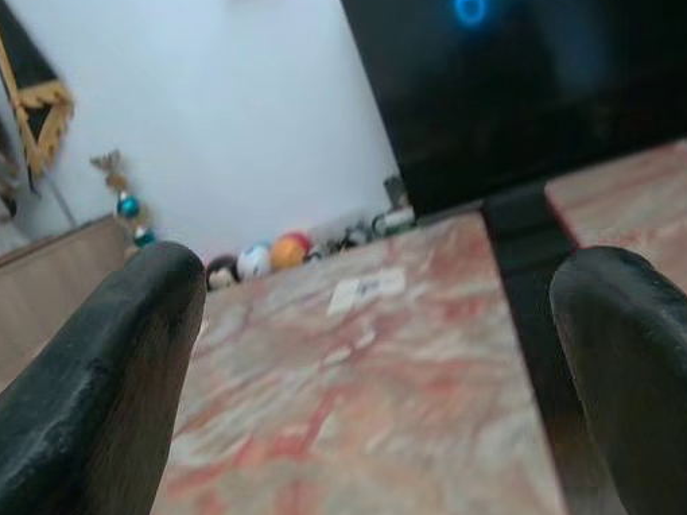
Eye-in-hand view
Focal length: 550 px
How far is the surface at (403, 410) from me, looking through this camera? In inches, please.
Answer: Approximately 16.1 in
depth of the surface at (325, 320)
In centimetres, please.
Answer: Approximately 63.3 cm
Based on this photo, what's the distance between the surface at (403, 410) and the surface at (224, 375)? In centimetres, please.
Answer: Approximately 25.2 cm
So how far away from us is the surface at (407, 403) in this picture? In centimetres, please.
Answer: Approximately 41.4 cm
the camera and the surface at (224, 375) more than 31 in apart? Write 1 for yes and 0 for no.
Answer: 0
